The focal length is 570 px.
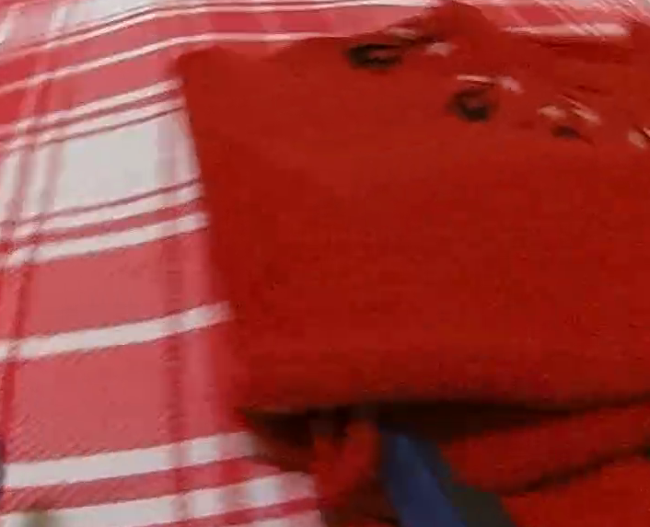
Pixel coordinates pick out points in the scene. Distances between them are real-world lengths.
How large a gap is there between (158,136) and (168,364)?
0.11 m

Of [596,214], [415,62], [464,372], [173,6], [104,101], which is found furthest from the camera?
[173,6]

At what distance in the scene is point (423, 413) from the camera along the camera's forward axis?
123mm

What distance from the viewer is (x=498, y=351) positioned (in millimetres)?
123

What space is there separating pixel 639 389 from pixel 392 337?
71 millimetres

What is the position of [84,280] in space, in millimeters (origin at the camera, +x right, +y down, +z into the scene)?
(-75, 5, 164)

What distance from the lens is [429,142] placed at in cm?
20.9

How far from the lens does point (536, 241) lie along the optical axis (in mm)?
160

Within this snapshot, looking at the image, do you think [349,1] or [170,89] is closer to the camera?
[170,89]

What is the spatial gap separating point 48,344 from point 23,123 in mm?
128

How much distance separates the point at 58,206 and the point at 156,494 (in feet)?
0.38

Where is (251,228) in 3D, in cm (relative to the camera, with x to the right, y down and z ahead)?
(-1.9, -0.9, 15.0)

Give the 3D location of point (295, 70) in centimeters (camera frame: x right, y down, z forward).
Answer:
(-1.0, -8.6, 24.2)

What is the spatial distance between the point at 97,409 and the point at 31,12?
304 mm

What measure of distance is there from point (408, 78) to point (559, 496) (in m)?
0.19

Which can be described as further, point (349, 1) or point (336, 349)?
point (349, 1)

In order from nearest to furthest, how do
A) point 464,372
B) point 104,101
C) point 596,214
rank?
point 464,372, point 596,214, point 104,101

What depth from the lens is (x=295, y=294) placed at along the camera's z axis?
132 mm

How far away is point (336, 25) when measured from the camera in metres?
0.29

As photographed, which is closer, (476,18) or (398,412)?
(398,412)

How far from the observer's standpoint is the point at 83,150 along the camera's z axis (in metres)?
0.21

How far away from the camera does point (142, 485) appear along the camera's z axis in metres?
0.12

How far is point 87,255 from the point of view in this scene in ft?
0.56
